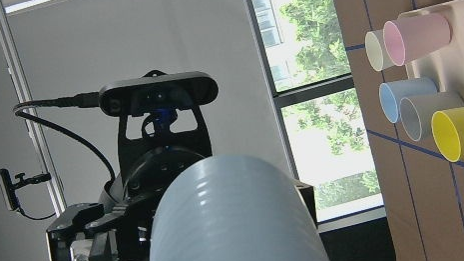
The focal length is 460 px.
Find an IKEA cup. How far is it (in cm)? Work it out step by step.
Pixel: (392, 92)
Endpoints: (382, 107), (424, 77)
Size in pixels = √((424 - 382)² + (107 - 77)²) = 52 px
Actual size ≈ 9.7 cm
Depth = focal length × actual size / size in pixels = 460 × 9.7 / 52 = 85.8 cm
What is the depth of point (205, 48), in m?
2.213
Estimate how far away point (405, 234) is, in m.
1.281
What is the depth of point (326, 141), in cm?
238.8
